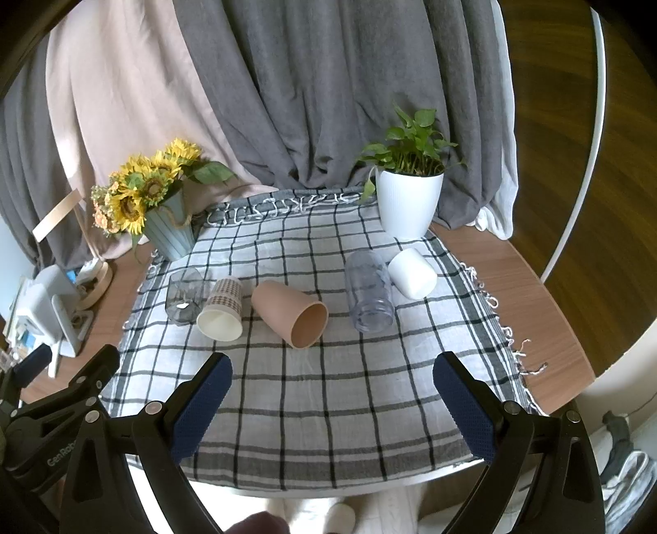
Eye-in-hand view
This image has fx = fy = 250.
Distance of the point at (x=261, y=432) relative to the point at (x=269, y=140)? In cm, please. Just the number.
56.7
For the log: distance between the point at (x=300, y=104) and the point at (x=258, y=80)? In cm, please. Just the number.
11.5
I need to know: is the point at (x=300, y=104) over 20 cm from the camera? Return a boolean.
true
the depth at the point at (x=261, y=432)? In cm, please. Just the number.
27.5
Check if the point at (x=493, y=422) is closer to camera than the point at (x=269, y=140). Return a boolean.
true
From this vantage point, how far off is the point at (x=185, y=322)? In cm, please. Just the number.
39.9
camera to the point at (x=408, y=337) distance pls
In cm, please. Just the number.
36.2
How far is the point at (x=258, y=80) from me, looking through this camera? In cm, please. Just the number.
39.9
